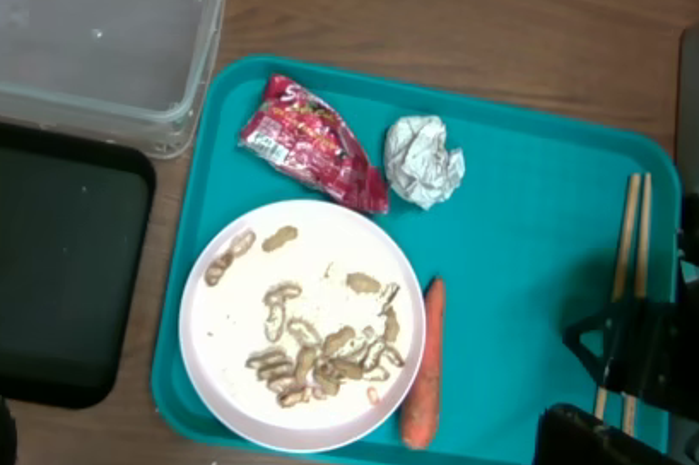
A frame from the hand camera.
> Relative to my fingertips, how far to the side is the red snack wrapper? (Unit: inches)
right 0.6in
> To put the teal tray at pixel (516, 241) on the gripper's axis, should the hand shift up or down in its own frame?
down
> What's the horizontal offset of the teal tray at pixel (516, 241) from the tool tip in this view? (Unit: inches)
right 7.9in
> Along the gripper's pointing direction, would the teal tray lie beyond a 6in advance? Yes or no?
yes
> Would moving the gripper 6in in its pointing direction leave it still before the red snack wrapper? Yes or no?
yes
